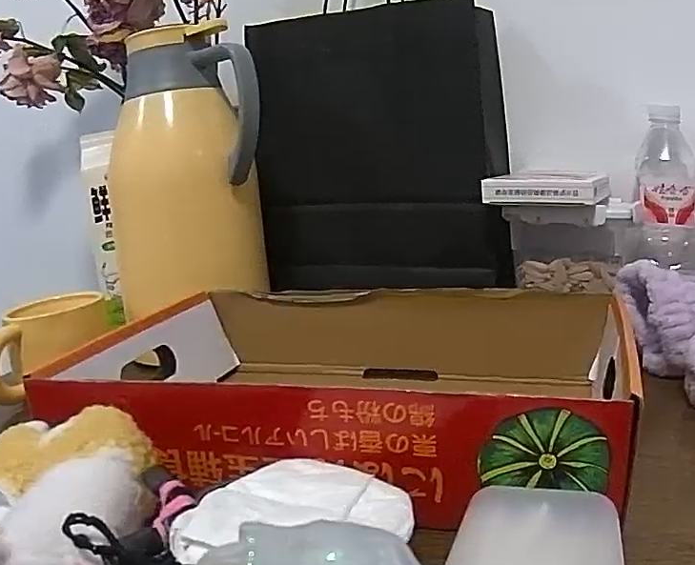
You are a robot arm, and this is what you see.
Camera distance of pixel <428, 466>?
approx. 308 millimeters
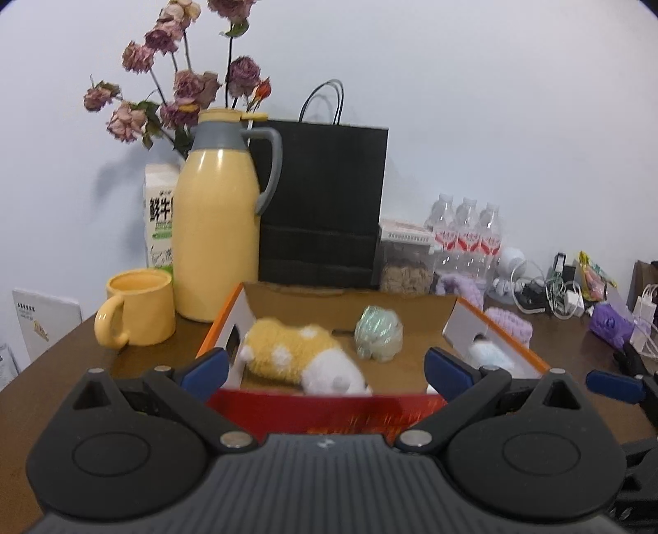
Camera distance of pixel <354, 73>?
approx. 565 millimeters
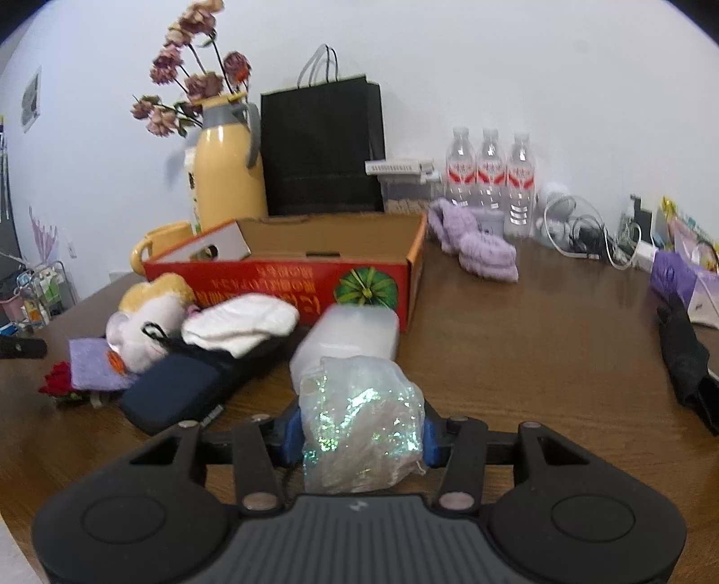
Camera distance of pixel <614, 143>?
approx. 481 millimeters
